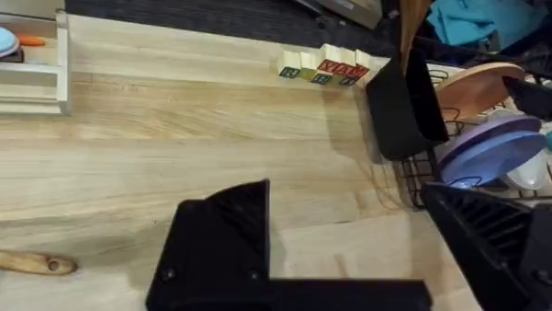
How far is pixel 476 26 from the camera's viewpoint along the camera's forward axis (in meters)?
2.00

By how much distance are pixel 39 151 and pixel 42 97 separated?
0.210 feet

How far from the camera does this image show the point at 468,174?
60.7 centimetres

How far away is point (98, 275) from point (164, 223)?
0.09 m

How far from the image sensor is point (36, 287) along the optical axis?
339 mm

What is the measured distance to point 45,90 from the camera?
398mm

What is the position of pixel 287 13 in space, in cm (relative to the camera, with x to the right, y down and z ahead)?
(6.1, -78.7, 186.9)

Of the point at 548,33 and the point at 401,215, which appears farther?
the point at 548,33

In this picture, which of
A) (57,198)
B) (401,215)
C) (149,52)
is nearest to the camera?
(57,198)

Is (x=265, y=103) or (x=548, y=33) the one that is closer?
(x=265, y=103)

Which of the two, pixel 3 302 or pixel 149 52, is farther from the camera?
pixel 149 52

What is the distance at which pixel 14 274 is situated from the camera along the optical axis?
13.19 inches

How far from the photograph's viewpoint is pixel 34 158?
1.234 ft

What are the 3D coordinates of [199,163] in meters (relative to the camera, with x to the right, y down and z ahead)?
(-0.104, 0.011, 0.455)

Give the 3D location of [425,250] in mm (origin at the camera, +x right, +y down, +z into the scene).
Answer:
(254, 161, 568)

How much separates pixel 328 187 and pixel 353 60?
0.21 m

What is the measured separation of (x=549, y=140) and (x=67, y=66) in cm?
93.1

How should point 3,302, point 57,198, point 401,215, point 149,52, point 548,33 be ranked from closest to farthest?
1. point 3,302
2. point 57,198
3. point 149,52
4. point 401,215
5. point 548,33

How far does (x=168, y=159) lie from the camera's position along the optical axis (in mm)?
439

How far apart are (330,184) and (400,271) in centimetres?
18.0

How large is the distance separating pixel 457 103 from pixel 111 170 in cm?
61.8

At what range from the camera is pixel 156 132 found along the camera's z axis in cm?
44.4

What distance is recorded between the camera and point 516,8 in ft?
6.34
